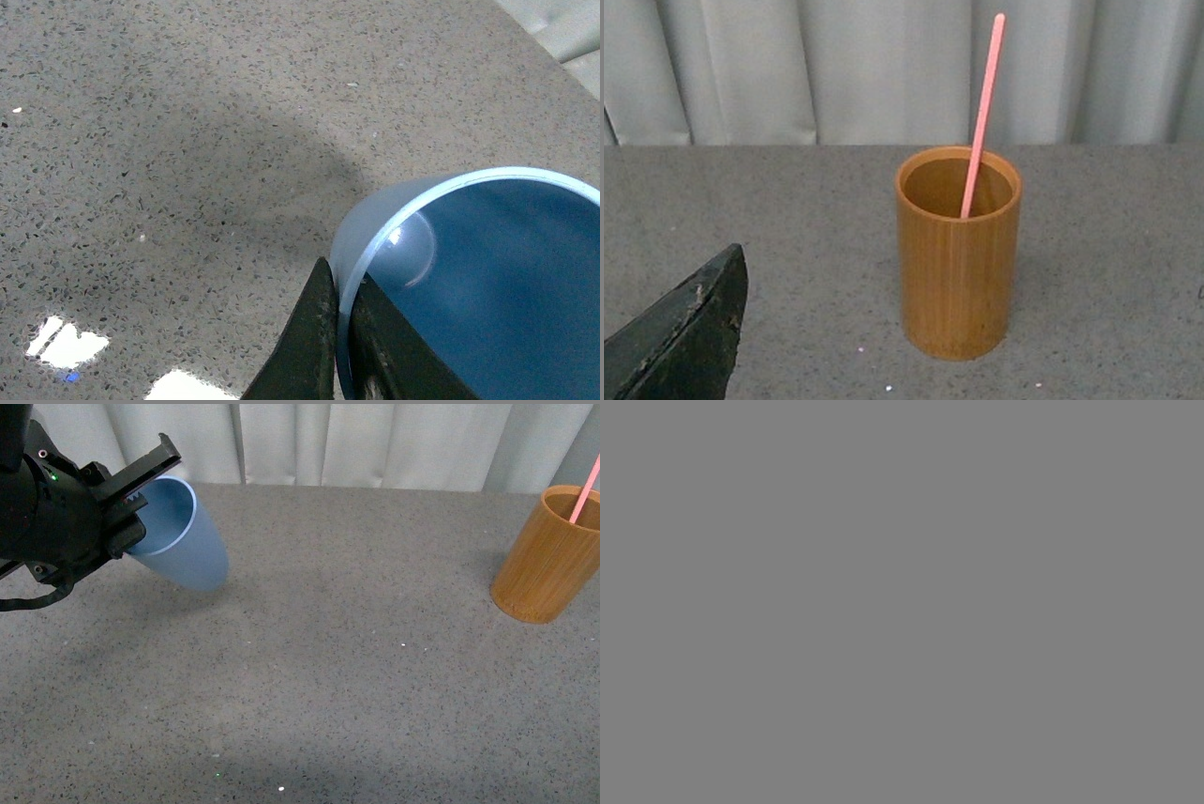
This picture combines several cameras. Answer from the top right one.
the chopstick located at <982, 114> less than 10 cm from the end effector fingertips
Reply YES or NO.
NO

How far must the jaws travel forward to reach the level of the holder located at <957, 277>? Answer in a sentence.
Looking down the gripper's axis, the fingertips are behind the holder located at <957, 277> by 196 mm.

